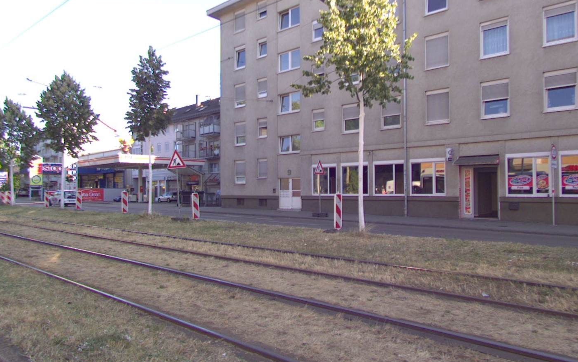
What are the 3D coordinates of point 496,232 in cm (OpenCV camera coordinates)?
(758, 181, 1503)

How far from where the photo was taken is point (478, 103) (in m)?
19.0

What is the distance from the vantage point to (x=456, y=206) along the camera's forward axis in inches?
774

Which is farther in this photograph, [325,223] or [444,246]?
[325,223]

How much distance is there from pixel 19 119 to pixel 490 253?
33555mm

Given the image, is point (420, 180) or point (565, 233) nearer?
point (565, 233)

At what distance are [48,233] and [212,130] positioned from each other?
4026cm

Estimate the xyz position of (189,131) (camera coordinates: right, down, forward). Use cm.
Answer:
(-1446, -701, 5984)

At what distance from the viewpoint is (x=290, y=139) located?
26677 millimetres

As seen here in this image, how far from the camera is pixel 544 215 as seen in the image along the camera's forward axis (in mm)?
17276

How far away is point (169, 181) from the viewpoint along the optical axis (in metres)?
63.2

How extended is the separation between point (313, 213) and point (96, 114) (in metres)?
14.9

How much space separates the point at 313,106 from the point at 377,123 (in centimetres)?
458

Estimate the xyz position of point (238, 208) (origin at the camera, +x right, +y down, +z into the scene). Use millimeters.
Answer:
(-3626, 1893, 29542)

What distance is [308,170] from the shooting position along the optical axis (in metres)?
25.4

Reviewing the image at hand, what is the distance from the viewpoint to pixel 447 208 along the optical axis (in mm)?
19909

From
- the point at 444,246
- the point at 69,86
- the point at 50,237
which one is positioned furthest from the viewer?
the point at 69,86

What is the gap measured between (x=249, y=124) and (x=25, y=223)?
14.9 meters

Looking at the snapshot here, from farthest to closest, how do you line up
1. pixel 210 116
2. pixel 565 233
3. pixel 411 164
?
pixel 210 116, pixel 411 164, pixel 565 233

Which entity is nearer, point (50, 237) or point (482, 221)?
point (50, 237)

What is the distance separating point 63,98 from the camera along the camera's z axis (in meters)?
24.1

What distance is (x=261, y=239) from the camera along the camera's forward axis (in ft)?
37.2

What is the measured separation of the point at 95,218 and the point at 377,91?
1442 cm
